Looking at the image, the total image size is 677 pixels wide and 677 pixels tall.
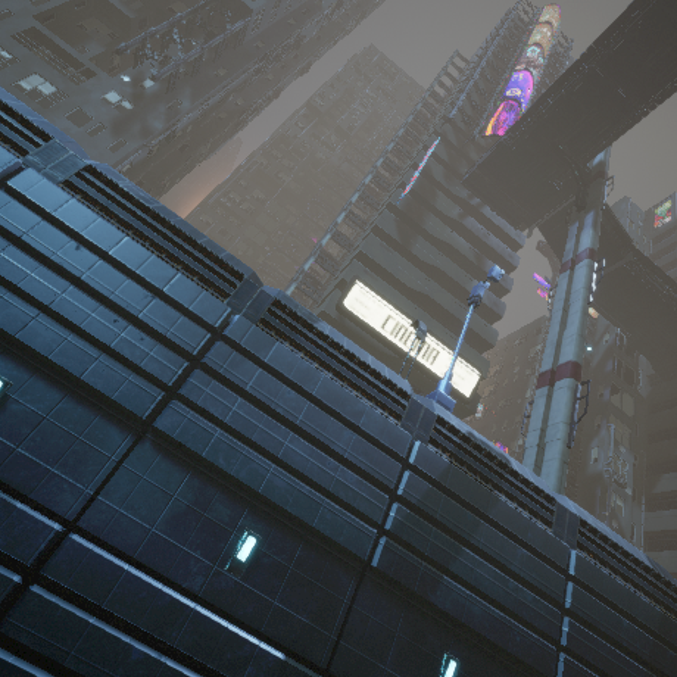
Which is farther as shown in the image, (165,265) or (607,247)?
(607,247)

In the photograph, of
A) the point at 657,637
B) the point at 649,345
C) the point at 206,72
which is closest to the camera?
the point at 657,637

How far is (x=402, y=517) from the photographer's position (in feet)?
39.0

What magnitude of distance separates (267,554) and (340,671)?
288 cm

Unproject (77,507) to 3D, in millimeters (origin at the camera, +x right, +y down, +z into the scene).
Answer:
(-5048, 3248, 9042)

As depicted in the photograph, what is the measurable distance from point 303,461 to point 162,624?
4.28m

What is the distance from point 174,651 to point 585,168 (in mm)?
36998

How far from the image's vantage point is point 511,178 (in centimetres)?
3701

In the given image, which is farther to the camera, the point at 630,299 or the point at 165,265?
the point at 630,299

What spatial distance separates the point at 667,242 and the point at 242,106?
1871 inches

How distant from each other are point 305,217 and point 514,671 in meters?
61.7

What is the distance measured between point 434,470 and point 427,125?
4541 cm

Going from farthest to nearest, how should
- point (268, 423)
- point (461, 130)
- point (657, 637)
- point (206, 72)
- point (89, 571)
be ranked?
point (461, 130)
point (206, 72)
point (657, 637)
point (268, 423)
point (89, 571)

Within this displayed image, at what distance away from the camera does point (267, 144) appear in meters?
71.0

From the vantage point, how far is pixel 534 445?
2100cm

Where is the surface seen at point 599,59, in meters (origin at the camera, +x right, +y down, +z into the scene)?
(16.18, -17.30, 29.39)

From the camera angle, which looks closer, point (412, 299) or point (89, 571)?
point (89, 571)

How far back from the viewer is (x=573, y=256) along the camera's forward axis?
28.9 metres

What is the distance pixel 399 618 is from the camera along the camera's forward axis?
11.0 metres

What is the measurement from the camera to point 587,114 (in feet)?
104

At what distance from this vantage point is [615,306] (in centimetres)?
3801

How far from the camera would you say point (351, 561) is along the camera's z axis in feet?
36.3

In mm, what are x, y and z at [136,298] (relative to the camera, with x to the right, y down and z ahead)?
(-4769, -960, 11060)
